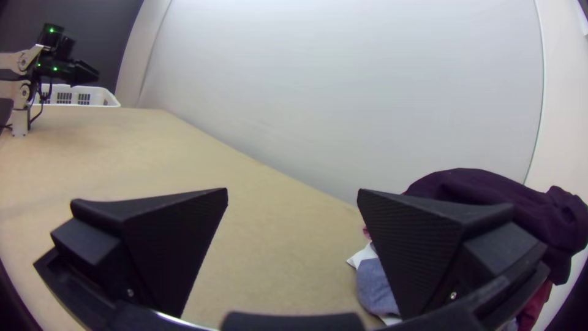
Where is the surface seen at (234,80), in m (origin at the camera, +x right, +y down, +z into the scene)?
(-0.220, -0.219, 0.725)

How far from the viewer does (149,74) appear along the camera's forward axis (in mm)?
963

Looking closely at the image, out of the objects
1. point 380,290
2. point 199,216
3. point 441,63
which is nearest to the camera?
point 199,216

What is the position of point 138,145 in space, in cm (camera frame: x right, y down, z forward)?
(-39.4, 1.3, 42.3)

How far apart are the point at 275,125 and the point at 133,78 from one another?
3.773ft

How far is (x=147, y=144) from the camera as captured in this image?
45.4cm

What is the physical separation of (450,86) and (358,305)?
22.07 inches

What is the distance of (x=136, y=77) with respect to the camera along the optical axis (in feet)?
3.376

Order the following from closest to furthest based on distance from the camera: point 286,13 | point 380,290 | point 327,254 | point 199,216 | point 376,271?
point 199,216 < point 380,290 < point 376,271 < point 327,254 < point 286,13

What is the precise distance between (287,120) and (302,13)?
1.214 ft

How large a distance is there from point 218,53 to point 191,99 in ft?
0.747

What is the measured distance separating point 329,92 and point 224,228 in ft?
1.517

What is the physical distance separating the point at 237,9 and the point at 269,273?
88.1cm

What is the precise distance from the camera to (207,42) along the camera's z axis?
77.7cm

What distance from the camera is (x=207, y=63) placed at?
2.546 feet

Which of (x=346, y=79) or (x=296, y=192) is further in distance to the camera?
(x=346, y=79)

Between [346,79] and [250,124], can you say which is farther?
[250,124]

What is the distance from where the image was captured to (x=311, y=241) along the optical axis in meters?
0.330

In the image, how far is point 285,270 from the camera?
0.245 metres

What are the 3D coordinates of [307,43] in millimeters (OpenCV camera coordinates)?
(40, -309, 617)

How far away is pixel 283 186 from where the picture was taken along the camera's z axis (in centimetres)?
52.6

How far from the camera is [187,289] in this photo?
0.061 m

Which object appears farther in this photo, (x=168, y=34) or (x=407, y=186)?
(x=168, y=34)
